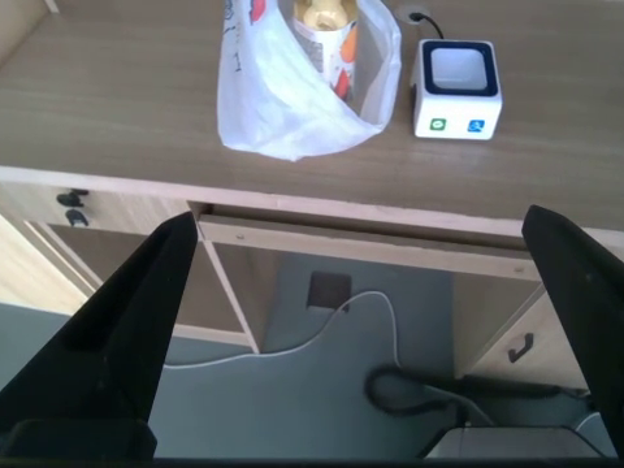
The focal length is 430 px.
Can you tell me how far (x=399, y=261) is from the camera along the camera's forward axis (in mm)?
606

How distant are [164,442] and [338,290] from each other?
1.883 ft

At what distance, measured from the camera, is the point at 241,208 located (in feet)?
1.94

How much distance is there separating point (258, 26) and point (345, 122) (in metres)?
0.12

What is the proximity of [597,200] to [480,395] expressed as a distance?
2.339ft

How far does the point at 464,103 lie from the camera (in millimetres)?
495

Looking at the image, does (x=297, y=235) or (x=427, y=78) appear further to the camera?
(x=297, y=235)

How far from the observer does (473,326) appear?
0.94 metres

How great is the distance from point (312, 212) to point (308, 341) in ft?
2.29

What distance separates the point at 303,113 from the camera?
43.8 cm

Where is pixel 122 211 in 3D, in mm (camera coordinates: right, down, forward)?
(-261, -30, 590)

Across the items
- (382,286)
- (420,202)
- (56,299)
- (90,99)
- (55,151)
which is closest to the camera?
(420,202)

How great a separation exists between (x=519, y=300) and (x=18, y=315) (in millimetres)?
1271

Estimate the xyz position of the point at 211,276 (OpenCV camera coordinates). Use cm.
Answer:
(-26.0, 11.0, 109.6)

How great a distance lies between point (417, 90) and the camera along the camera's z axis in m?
0.53

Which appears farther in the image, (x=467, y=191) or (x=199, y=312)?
(x=199, y=312)

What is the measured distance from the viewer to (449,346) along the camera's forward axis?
1.11 meters

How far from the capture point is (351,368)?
3.560 ft

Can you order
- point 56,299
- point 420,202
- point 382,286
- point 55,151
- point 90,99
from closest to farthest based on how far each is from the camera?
point 420,202
point 55,151
point 90,99
point 56,299
point 382,286

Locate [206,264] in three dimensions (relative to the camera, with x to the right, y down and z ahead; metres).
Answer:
(-0.277, 0.081, 1.109)

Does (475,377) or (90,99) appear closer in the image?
(90,99)

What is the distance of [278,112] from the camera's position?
44.1 centimetres

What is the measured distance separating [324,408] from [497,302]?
49.1 centimetres
